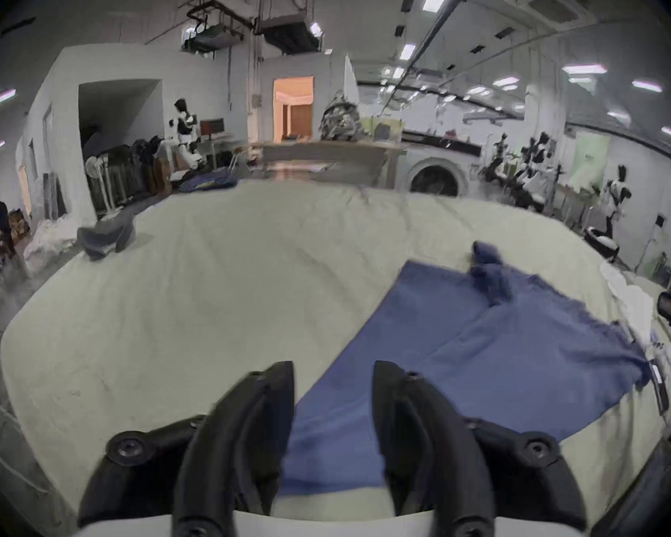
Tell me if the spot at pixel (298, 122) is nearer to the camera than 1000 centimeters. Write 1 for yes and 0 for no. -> 1
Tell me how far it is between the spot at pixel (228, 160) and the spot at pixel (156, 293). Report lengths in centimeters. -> About 536 centimeters
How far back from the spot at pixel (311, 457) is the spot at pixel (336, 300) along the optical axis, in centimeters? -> About 18 centimeters
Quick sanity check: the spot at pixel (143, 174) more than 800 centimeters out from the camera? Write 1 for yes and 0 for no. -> 0
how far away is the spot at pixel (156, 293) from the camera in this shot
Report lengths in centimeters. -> About 31 centimeters
